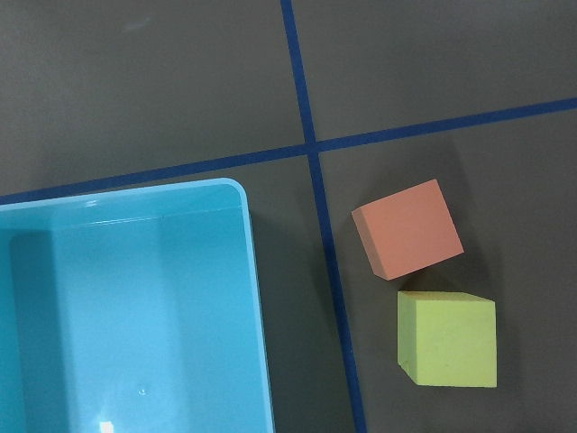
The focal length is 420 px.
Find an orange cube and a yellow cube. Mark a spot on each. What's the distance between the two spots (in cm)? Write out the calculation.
Orange cube: pixel (407, 232), depth ≈ 32.3 cm
Yellow cube: pixel (447, 337), depth ≈ 31.9 cm
Gap in the image plane ≈ 8.6 cm
Depth gap = 32.3 - 31.9 = 0.4 cm
Distance = √(gap in the image plane² + depth gap²) = √(8.6² + 0.4²) = 8.6 cm
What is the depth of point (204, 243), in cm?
38.1
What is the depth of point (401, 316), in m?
0.36
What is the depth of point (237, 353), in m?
0.38
